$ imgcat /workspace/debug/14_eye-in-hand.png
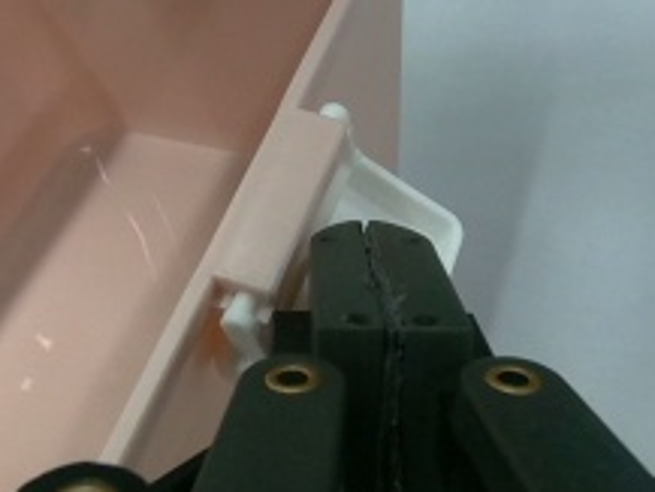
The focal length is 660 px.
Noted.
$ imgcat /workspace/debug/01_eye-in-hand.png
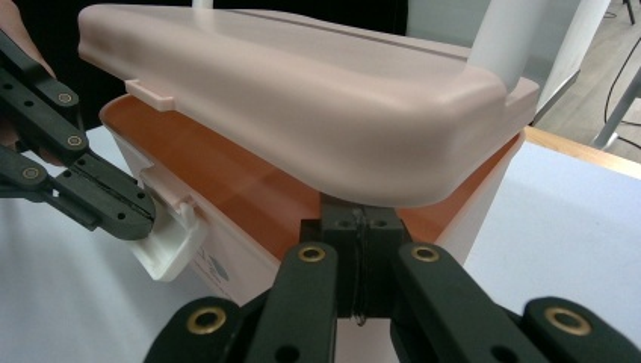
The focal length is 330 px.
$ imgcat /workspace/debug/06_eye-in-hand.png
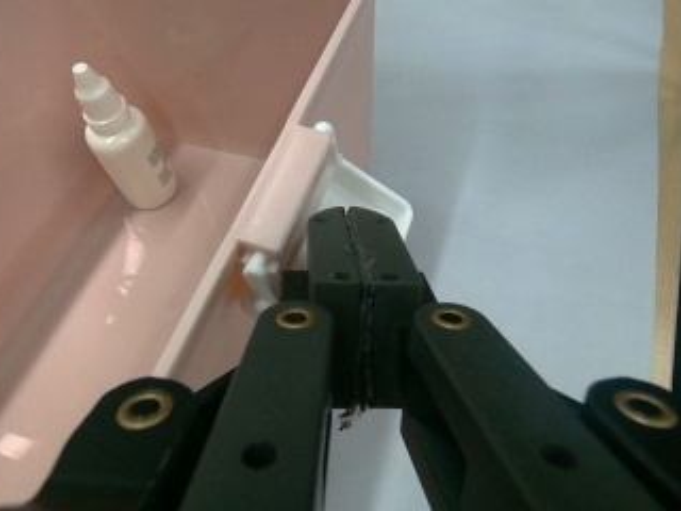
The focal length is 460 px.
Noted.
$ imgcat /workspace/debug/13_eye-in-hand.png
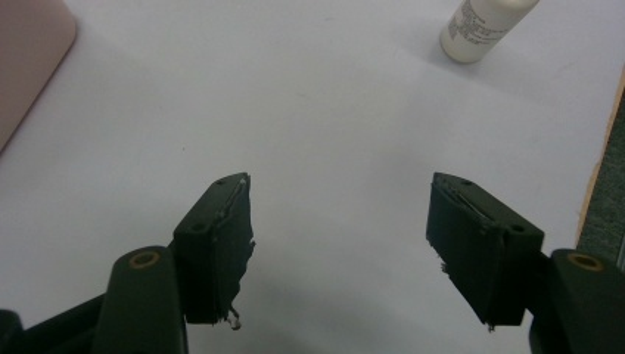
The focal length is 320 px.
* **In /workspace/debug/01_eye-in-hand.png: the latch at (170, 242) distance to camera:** 5.5 inches
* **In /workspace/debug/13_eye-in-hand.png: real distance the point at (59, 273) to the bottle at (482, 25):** 10.2 inches
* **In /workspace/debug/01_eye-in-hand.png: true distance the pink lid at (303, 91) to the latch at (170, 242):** 3.9 inches
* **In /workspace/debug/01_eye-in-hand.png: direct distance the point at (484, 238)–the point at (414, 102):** 9.8 inches
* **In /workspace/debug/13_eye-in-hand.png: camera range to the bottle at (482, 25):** 6.5 inches
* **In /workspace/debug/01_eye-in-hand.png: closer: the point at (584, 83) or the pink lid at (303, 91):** the pink lid at (303, 91)
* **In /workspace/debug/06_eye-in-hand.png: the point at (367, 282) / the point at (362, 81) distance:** 4.9 inches
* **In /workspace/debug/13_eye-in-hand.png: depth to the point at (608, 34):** 8.1 inches
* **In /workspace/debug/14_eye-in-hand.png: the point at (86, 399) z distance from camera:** 8.5 inches
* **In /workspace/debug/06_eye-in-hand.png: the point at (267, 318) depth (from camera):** 3.0 inches
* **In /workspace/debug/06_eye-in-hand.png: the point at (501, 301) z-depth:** 8.5 inches
